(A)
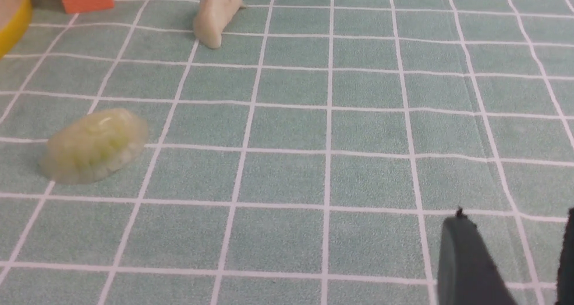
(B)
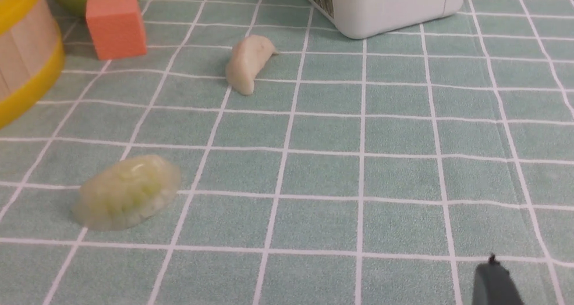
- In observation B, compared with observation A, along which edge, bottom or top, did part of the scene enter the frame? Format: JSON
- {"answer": "top"}
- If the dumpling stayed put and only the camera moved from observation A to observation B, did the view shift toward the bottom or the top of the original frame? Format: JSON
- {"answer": "the top"}
